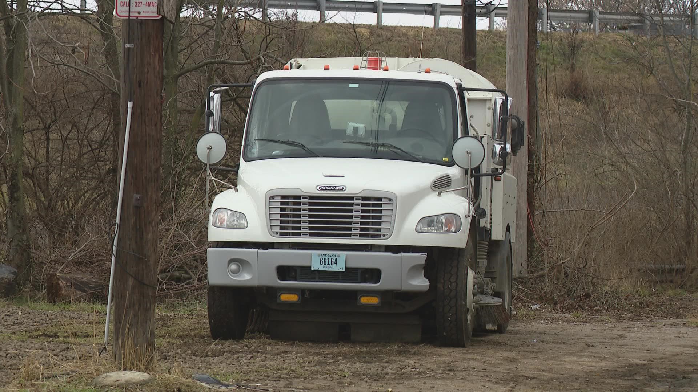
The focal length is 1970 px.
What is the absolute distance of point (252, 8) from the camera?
108 feet

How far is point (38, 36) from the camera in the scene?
29.4 meters

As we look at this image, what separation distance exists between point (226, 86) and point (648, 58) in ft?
80.8

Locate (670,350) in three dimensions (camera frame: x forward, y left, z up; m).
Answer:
(19.70, -3.22, -1.55)

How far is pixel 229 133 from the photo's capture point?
32.4 metres

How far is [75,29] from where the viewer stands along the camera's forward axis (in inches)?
1332

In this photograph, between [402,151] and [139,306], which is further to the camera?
[402,151]

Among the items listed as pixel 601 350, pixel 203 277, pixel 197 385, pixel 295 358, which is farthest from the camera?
pixel 203 277

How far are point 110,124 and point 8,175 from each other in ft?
11.2

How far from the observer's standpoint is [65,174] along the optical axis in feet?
99.6

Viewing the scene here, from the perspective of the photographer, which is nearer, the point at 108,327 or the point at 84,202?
the point at 108,327

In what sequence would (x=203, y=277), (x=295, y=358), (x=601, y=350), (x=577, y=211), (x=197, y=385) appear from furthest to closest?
(x=577, y=211) → (x=203, y=277) → (x=601, y=350) → (x=295, y=358) → (x=197, y=385)

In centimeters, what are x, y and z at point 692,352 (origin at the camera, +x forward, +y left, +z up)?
(1952, -341, -155)

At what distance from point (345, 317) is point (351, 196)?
1.69m

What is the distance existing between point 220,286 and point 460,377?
3466 millimetres

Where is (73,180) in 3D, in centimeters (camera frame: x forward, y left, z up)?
(3030, 424, 24)

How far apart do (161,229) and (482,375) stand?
462 inches

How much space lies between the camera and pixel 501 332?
22859mm

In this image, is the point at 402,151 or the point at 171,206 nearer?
the point at 402,151

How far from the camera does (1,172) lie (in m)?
28.3

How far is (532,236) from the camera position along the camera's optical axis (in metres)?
32.6

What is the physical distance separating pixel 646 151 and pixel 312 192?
21.4 metres

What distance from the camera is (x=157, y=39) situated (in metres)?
13.9
